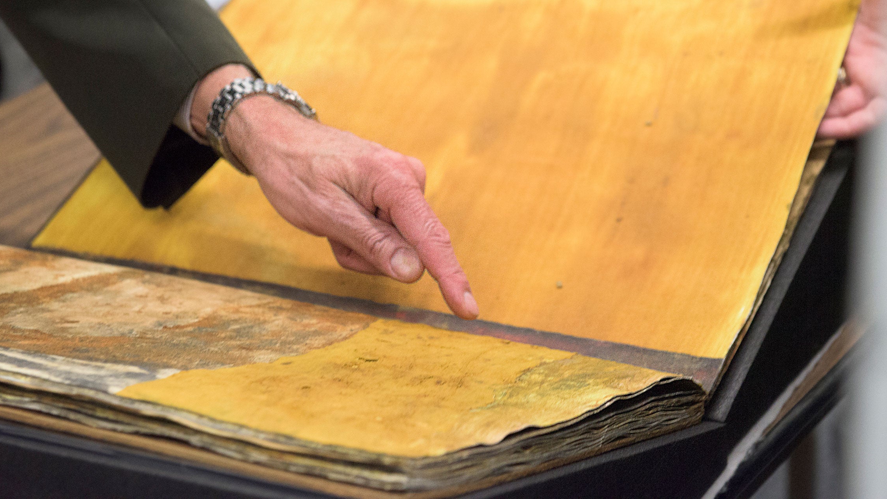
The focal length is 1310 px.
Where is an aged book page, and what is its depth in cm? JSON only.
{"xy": [529, 135], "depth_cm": 81.0}
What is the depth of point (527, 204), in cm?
76.3
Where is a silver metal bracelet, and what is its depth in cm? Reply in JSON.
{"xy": [233, 101], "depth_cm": 77.0}
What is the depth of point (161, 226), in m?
0.812
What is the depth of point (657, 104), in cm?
80.9
